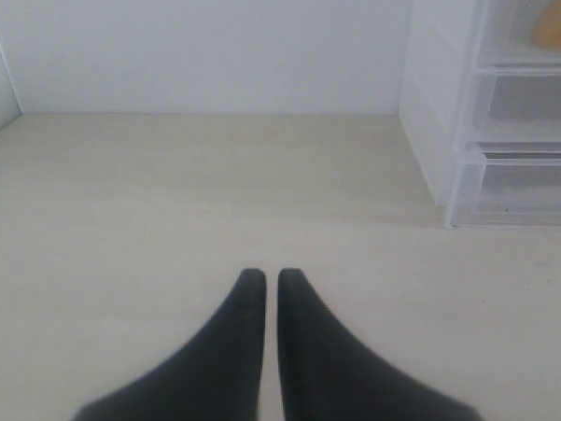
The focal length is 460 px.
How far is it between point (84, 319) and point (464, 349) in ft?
0.932

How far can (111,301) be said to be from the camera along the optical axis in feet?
1.240

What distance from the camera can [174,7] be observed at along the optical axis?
1.964ft

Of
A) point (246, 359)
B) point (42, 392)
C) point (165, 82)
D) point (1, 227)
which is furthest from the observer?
point (165, 82)

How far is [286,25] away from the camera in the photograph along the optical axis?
60.3 cm

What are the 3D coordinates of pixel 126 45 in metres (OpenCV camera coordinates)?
(-0.214, -0.230, 0.635)

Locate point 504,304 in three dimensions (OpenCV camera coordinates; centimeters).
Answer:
(17.4, 7.3, 36.6)

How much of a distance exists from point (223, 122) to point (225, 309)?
1.971 ft

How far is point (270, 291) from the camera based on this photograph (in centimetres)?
10.9

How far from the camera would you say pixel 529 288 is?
1.246 feet

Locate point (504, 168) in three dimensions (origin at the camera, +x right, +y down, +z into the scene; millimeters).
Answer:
(204, -39, 423)

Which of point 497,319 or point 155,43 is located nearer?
point 497,319

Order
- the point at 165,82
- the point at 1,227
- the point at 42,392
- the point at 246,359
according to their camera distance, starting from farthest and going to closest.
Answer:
the point at 165,82, the point at 1,227, the point at 42,392, the point at 246,359

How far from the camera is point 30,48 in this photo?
654 millimetres

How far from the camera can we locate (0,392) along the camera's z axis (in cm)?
31.2

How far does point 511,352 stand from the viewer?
32.8 centimetres

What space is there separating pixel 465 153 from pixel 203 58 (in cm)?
38.4

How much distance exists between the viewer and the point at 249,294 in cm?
9.9

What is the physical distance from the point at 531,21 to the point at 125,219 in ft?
1.360

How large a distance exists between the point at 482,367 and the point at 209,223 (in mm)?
269

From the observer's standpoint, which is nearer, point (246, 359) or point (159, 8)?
point (246, 359)

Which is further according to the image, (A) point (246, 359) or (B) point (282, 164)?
(B) point (282, 164)

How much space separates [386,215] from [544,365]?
19.3 cm
